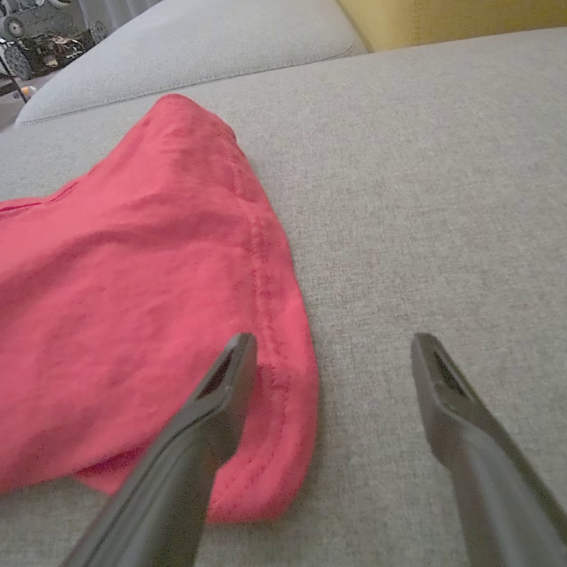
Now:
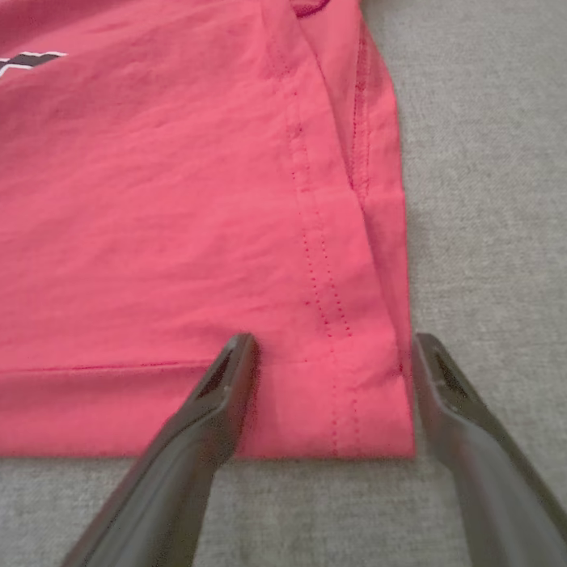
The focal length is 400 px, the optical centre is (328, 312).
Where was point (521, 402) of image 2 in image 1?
[478, 261]
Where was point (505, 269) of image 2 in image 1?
[467, 198]
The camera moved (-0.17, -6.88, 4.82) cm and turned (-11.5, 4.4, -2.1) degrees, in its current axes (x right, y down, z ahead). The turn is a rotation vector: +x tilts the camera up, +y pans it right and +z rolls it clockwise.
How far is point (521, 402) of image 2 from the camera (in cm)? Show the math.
Match in image 1: (478, 261)
Lens distortion: small
Corrected for the turn = (478, 261) rotated by (11.5, -4.4, 2.1) degrees = (453, 184)
Shift in y = 184 - 402 = -218 px
Pixels from centre = 184 - 312 = -128 px
Depth = (focal length · move down - pixels from centre · move ahead) / shift = (400 · (-6.88) - (-128) · 4.82) / (-218) = (-2752 - (-616.96)) / (-218) = -2135.04 / (-218) = 9.8 cm
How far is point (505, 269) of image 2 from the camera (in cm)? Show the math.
Match in image 1: (467, 198)
Lens distortion: small
Corrected for the turn = (467, 198) rotated by (11.5, -4.4, 2.1) degrees = (449, 114)
Shift in y = 114 - 269 = -155 px
Pixels from centre = 114 - 312 = -198 px
Depth = (focal length · move down - pixels from centre · move ahead) / shift = (400 · (-6.88) - (-198) · 4.82) / (-155) = (-2752 - (-954.36)) / (-155) = -1797.64 / (-155) = 11.6 cm
